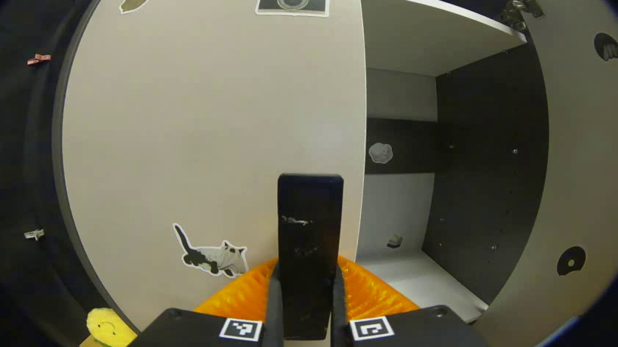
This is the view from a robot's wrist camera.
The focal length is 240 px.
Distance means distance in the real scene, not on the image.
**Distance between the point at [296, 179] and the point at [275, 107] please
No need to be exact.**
About 54 mm apart.

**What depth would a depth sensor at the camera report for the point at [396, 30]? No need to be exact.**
219 mm from the camera.

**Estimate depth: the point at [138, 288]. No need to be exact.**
I'd say 153 mm.

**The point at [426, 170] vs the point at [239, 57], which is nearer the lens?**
Should be the point at [239, 57].

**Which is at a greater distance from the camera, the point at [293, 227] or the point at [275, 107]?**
The point at [275, 107] lies farther out.

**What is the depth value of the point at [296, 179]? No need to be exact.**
Estimated at 106 mm.

